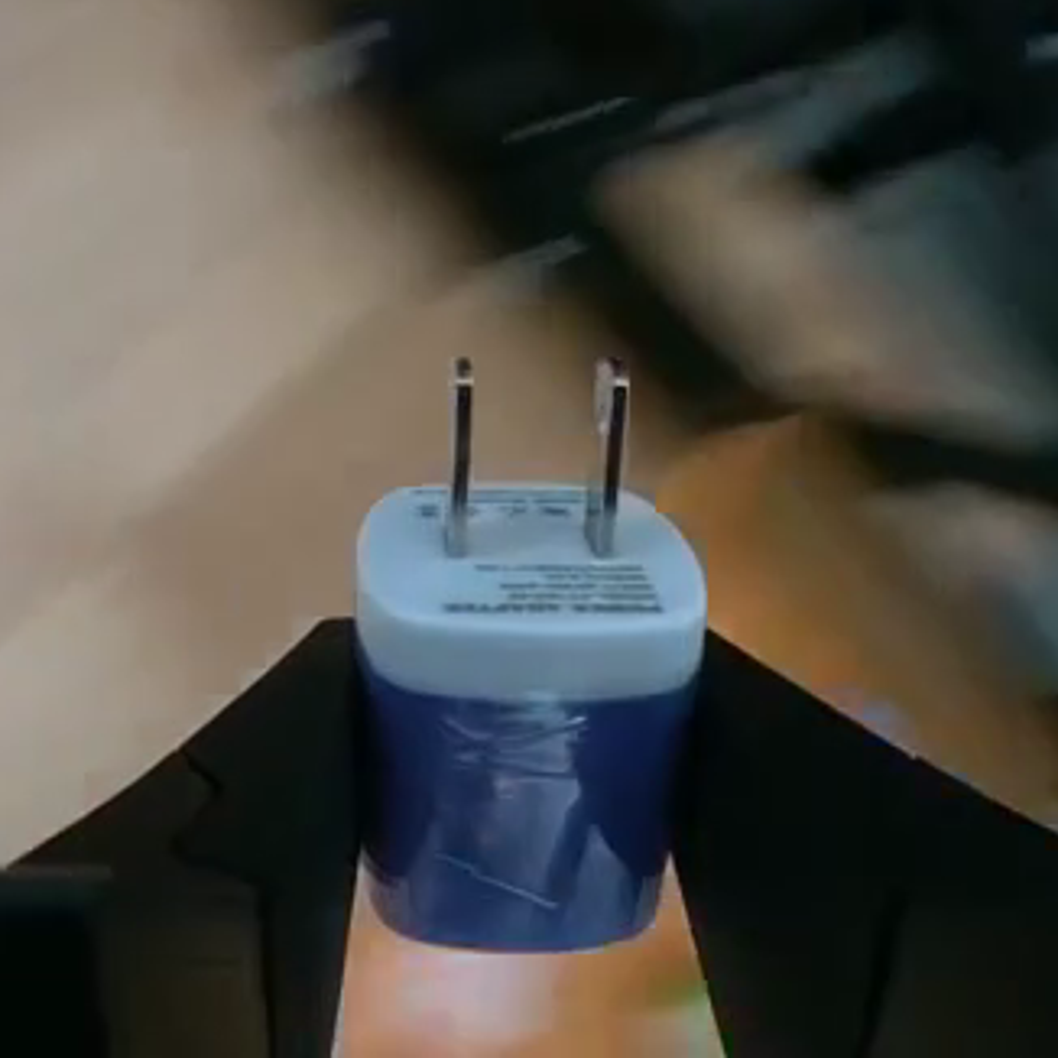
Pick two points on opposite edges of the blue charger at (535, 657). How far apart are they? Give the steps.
Real size ≈ 2.9 cm
Endpoints: (358, 657), (702, 657)
Size in pixels = 702 - 358 = 344 px
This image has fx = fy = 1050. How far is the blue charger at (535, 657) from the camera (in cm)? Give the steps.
Distance = focal length * real size / size in pixels = 1050 * 2.9 / 344 = 8.9 cm
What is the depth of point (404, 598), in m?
0.09
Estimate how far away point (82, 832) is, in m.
0.06
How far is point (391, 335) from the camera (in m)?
0.38
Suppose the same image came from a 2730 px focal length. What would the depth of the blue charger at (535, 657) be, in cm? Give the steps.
Distance = focal length * real size / size in pixels = 2730 * 2.9 / 344 = 23.0 cm
